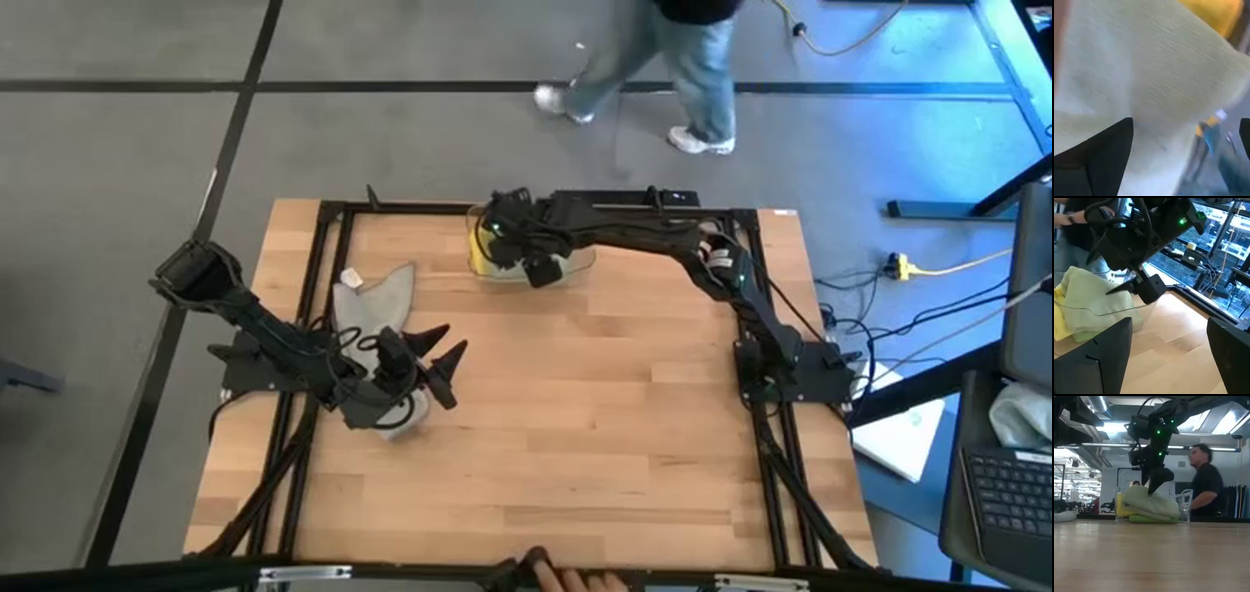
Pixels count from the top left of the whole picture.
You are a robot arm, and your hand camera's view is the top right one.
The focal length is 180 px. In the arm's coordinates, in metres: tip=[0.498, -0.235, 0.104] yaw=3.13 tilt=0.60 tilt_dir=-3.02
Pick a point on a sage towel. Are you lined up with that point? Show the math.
Sage towel: at (1139, 81)
Going straight down, the gripper lands at: (1163, 116)
Error right in the picture: about -0.012 m
Error up in the picture: about 0.025 m
Picture right, in the arm's axes = (cos(yaw), sin(yaw)) = (cos(3.13), sin(3.13)) = (-1.000, 0.012)
Picture up, in the arm's axes = (-sin(yaw), cos(yaw)) = (-0.012, -1.000)
Move = error right * picture right + error up * picture up = -0.012 * (-1.000, 0.012) + 0.025 * (-0.012, -1.000) = (0.012, -0.025) m
Target = tip + move = (0.498, -0.235) + (0.012, -0.025) = (0.510, -0.260) m
Length of the move = sqrt(0.012^2 + (-0.025)^2) = 0.028 m
Lined up (within 0.02 m)? 0.028 >= 0.02, so no
